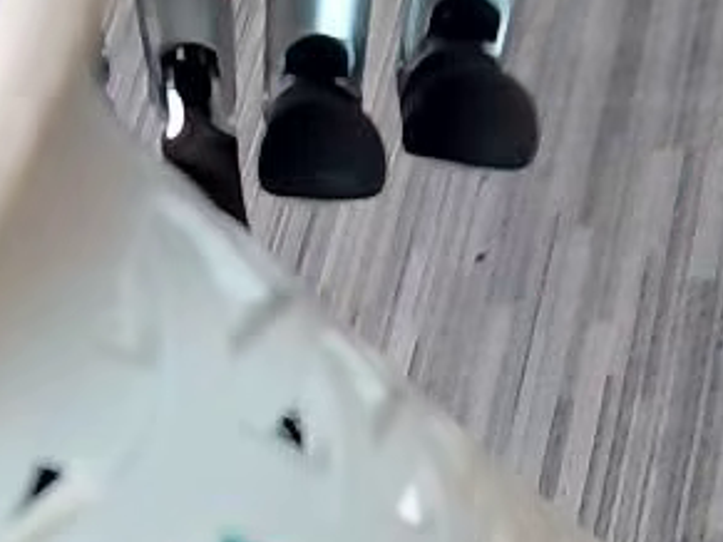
Depth reading at the surface at x=386, y=220, in inches? Answer: I'd say 33.4 inches.
Quick one: how much further out is the surface at x=455, y=68 than the surface at x=242, y=456, in inches? Answer: Around 2.3 inches deeper.
how far is it the surface at x=339, y=513 to the surface at x=242, y=456
Answer in inches. Answer: Somewhere around 0.7 inches.
Along the viewing direction, how far away is the surface at x=145, y=438, in inches? Answer: It's 2.5 inches away.
